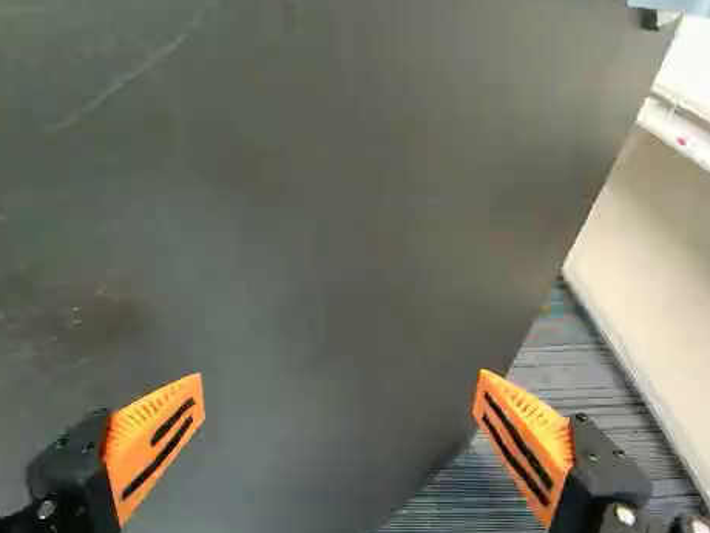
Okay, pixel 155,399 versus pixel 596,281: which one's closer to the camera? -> pixel 155,399
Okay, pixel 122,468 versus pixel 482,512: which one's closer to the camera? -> pixel 122,468
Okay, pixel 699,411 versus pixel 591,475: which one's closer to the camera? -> pixel 591,475
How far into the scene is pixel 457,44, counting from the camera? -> 229 mm
